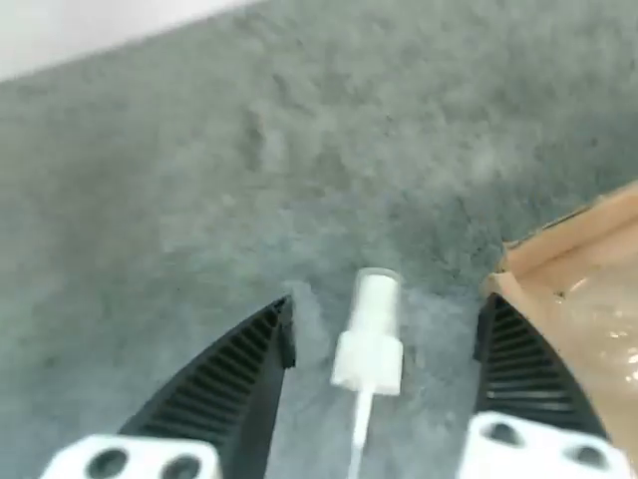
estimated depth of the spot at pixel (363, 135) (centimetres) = 18.8
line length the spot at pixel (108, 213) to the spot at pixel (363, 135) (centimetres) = 11.8
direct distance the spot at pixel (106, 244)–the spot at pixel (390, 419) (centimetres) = 13.9
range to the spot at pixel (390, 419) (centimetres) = 16.0
